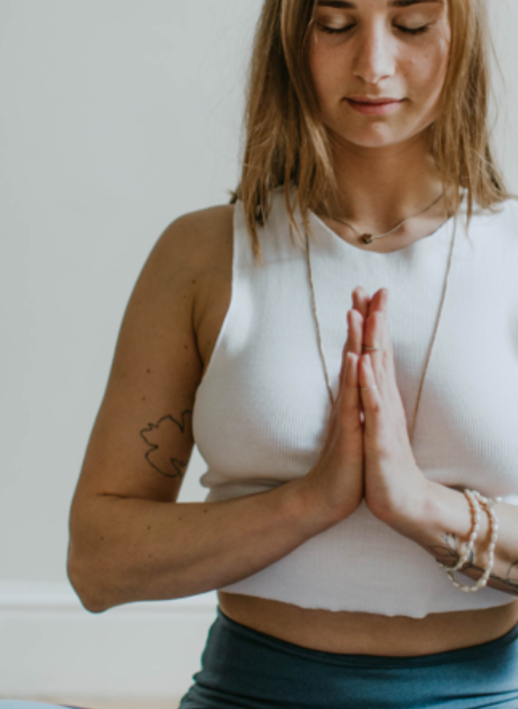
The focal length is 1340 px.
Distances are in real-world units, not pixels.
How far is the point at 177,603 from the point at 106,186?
2.53 ft

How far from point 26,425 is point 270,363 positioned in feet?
3.89

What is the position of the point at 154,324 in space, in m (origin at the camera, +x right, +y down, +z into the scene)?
(-0.11, -0.03, 1.50)

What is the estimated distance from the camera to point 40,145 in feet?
8.02

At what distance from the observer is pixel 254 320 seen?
4.75 ft

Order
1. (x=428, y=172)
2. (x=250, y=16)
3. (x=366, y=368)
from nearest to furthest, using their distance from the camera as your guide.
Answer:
(x=366, y=368) < (x=428, y=172) < (x=250, y=16)

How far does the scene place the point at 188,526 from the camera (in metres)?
1.38

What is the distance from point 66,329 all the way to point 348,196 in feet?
3.47

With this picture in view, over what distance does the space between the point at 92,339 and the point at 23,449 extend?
236 millimetres

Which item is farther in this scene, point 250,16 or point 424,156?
point 250,16

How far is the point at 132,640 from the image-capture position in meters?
2.52

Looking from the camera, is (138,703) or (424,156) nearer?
(424,156)

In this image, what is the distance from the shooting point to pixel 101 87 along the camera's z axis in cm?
243

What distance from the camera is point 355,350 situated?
1329 mm

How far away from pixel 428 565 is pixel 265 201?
449 millimetres

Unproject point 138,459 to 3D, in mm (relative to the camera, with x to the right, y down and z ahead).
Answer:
(-129, 112, 1484)

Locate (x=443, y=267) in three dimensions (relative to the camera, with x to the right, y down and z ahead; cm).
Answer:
(20, -10, 146)

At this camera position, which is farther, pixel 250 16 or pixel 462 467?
pixel 250 16

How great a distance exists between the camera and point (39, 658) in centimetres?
253

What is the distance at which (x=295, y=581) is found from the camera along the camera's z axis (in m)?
1.40

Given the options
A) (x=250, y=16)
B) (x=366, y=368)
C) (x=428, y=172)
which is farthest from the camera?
(x=250, y=16)

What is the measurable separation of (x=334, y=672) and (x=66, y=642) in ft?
3.98

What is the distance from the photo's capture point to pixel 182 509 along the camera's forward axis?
4.64 ft
